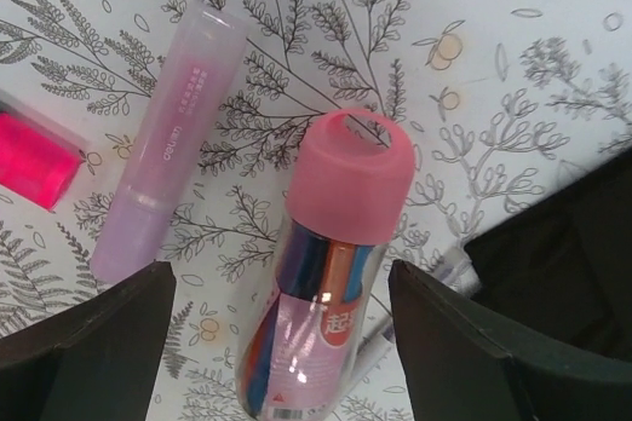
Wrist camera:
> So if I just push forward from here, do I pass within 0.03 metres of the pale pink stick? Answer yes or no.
No.
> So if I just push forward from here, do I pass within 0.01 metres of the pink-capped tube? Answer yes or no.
No.
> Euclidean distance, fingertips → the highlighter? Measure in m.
Approximately 0.111 metres.
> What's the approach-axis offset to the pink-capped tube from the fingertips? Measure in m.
Approximately 0.010 metres.
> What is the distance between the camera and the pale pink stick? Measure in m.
Approximately 0.169 metres.
